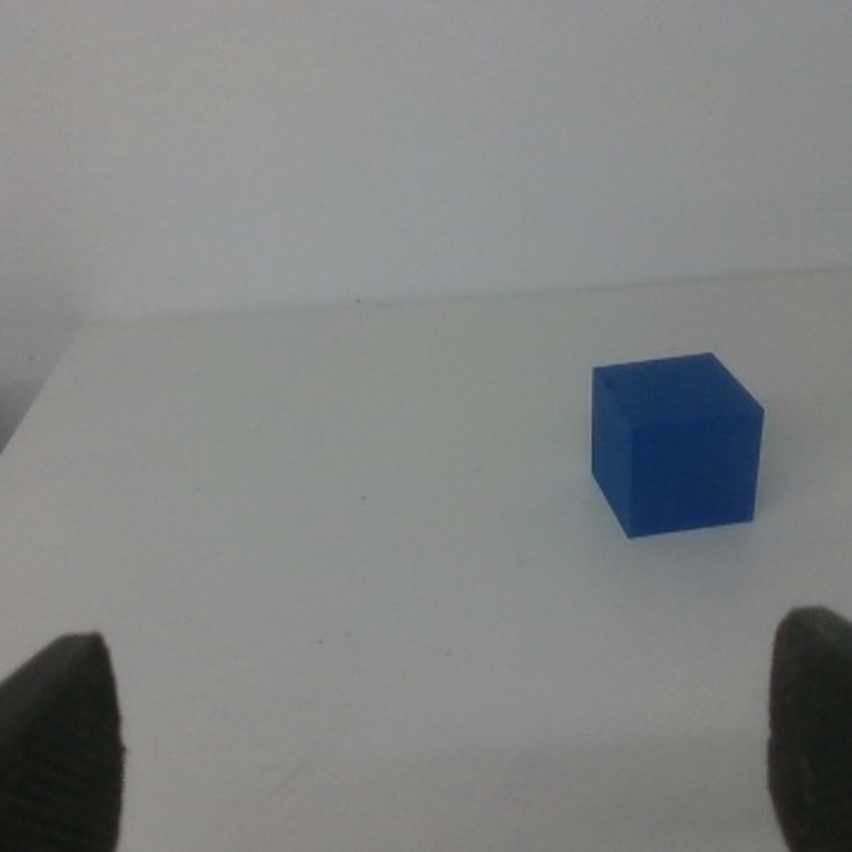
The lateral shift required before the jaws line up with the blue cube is 0.09 m right.
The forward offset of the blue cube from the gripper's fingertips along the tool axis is 0.27 m.
